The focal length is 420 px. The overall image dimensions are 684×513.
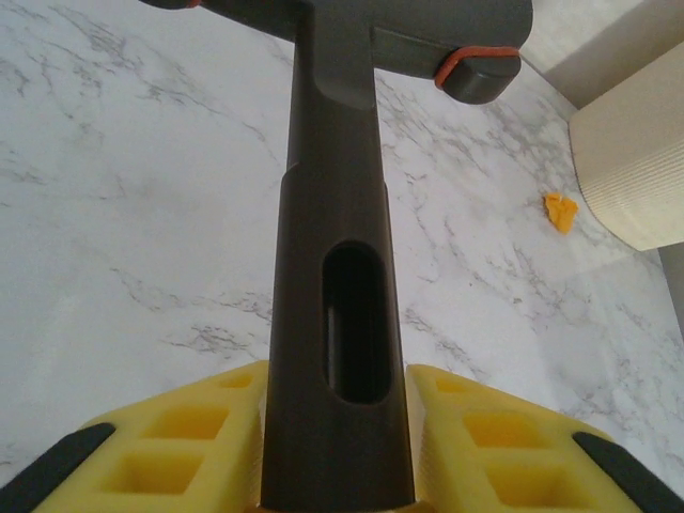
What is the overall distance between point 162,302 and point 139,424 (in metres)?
0.15

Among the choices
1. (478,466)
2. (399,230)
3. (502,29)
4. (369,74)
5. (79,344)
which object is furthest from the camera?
(399,230)

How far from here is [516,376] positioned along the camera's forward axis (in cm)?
35.8

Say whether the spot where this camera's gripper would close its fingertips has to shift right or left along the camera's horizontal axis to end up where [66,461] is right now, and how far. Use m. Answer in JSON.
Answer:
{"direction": "left", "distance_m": 0.039}

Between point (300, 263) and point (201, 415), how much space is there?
32 mm

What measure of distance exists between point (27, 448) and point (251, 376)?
142 mm

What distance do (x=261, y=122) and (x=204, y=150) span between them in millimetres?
50

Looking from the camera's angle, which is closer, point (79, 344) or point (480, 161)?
point (79, 344)

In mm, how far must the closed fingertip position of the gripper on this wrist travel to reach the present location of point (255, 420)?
27

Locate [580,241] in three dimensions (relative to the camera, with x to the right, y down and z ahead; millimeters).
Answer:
(302, -17, 521)

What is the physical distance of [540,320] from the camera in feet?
1.34

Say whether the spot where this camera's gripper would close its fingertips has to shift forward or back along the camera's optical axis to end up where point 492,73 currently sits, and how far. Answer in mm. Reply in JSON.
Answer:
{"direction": "forward", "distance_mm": 27}

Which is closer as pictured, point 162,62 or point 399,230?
point 162,62

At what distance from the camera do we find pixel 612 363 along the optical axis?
468 mm

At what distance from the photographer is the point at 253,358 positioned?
0.751ft

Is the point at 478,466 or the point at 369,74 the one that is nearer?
the point at 478,466

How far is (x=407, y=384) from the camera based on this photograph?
89 mm

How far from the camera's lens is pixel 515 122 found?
0.52 meters

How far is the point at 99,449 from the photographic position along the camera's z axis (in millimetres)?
61

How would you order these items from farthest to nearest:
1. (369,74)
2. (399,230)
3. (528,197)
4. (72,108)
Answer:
1. (528,197)
2. (399,230)
3. (72,108)
4. (369,74)

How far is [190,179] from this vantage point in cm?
24.1

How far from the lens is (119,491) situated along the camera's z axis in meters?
0.06

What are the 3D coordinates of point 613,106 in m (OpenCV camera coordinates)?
(0.373, -0.202, 0.565)

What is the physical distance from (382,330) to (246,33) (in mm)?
296

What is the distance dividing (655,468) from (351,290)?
1.789ft

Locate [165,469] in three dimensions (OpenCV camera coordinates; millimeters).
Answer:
(-26, 32, 61)

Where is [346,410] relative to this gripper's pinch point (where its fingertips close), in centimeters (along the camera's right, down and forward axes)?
(0.0, -0.5, -3.0)
